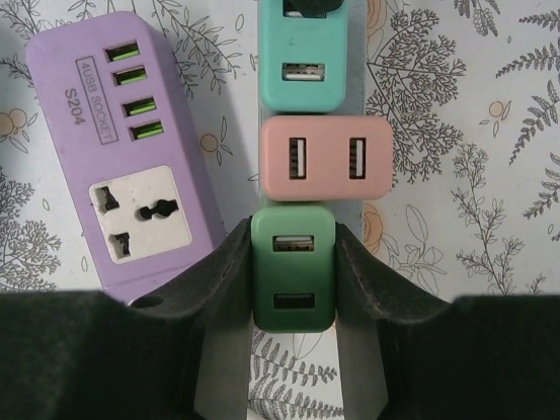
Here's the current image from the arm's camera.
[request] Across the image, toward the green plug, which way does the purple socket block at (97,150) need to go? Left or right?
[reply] right
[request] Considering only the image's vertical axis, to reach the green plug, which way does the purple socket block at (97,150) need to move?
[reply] down
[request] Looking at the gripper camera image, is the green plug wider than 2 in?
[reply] no
